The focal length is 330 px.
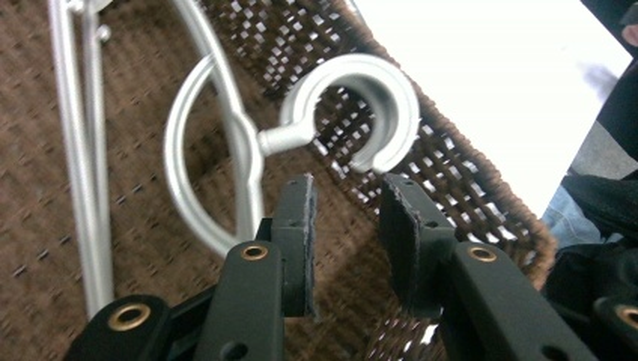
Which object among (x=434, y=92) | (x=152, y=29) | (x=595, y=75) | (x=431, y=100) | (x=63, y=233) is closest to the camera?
(x=431, y=100)

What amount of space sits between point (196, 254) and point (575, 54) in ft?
1.961

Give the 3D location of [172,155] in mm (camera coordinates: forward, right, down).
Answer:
(192, -87, -15)

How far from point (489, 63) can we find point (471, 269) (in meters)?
0.426

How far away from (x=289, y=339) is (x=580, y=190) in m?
0.562

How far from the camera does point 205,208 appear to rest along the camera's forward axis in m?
0.229

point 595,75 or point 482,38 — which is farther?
point 595,75

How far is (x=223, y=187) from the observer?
0.238 m

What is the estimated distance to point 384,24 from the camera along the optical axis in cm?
36.4

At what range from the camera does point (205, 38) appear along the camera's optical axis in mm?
207

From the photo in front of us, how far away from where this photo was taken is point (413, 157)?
20.3cm

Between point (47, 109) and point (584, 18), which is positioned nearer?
point (47, 109)

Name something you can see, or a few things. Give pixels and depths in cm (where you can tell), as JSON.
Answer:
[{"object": "hanger", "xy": [401, 106]}, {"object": "basket", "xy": [467, 164], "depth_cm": 17.7}]

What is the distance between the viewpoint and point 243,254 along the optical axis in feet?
0.228

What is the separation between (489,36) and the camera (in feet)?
1.408

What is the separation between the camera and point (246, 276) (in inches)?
2.47

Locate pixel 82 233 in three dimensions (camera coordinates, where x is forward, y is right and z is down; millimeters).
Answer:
(199, -146, 33)

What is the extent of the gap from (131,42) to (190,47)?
0.042m
